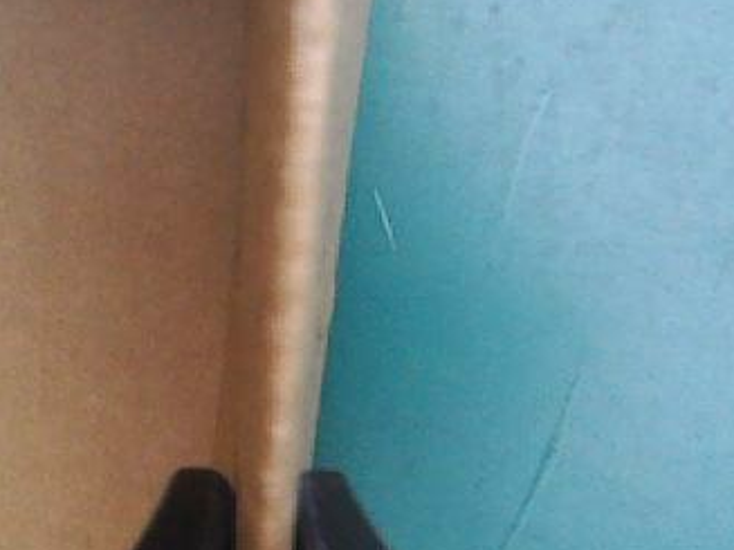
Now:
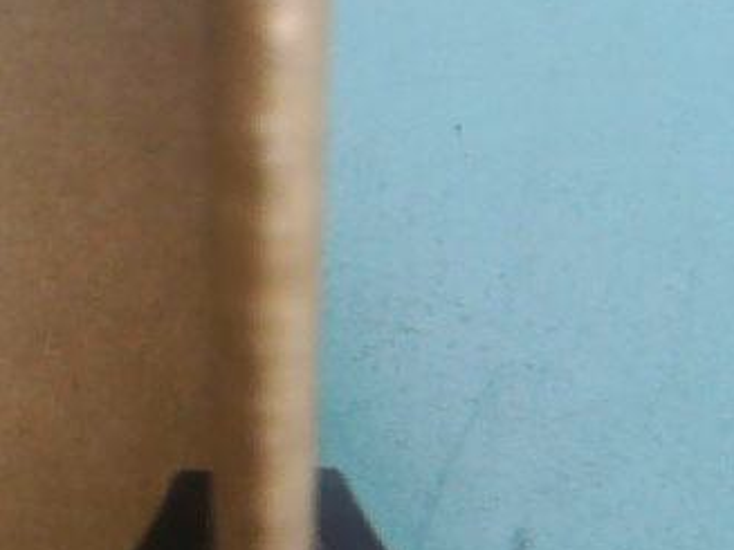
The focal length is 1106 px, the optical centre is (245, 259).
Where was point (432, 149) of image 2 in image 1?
out of view
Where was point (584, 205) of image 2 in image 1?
out of view
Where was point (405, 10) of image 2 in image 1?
out of view
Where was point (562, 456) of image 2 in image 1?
out of view
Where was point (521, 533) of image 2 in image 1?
out of view
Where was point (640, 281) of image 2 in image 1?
out of view
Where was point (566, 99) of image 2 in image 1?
out of view
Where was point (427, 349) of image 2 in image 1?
out of view
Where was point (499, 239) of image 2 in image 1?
out of view
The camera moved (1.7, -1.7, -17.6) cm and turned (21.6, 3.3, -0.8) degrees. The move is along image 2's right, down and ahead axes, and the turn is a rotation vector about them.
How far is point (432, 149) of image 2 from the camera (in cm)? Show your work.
In image 1: out of view, so can't triangulate
Depth: about 40.1 cm
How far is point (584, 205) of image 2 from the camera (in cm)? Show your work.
In image 1: out of view, so can't triangulate
Depth: about 39.4 cm
